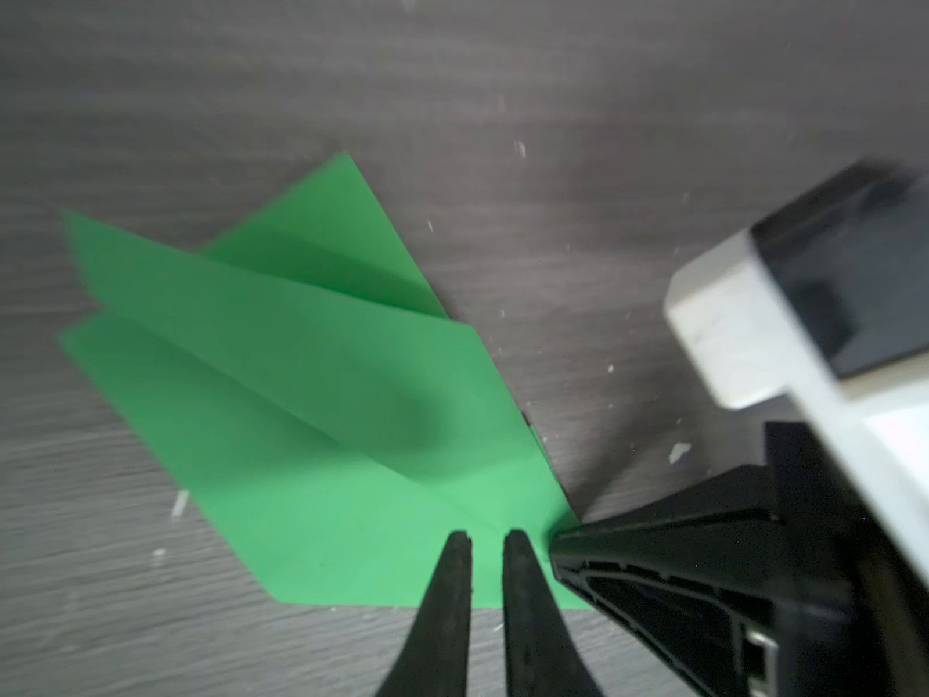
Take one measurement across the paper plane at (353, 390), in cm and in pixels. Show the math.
Physical size ≈ 9.8 cm
Edge pixels: (197, 504), (451, 320)
Size in pixels = sqrt((451 - 197)^2 + (504 - 320)^2) = 314 px
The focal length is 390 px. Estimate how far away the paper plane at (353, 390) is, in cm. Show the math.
Distance = focal length * physical size / size in pixels = 390 * 9.8 / 314 = 12.2 cm
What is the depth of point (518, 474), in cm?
14.9
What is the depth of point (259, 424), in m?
0.12
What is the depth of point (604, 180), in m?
0.14
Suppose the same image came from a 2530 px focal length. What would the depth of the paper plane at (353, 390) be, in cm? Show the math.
Distance = focal length * physical size / size in pixels = 2530 * 9.8 / 314 = 79.0 cm
